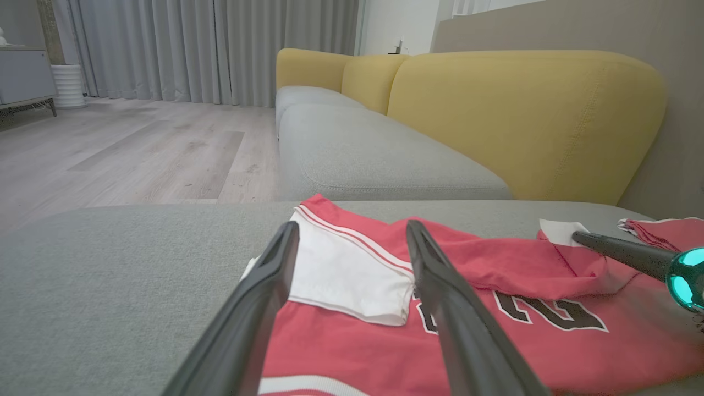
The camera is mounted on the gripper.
[request] The point at x=273, y=37: more than 1 m from the lens or not?
[reply] Yes
[request] What's the distance to the point at x=188, y=124 from the camera position, in m? Leave out the unit.
[reply] 2.16
[request] From where the camera stands, is the point at x=124, y=40 or the point at x=542, y=31 closer?
[reply] point at x=542, y=31
[request] Compare the depth of the point at x=337, y=237 and the point at x=265, y=79. Which is farther?
[reply] point at x=265, y=79
[request] What distance separates the point at x=449, y=125 from the camera, in m? Leave out the unit.
[reply] 1.03
[request] Judging from the image, how far is the point at x=542, y=31 from the point at x=449, y=125, in m? Leave out the unit.
[reply] 0.50
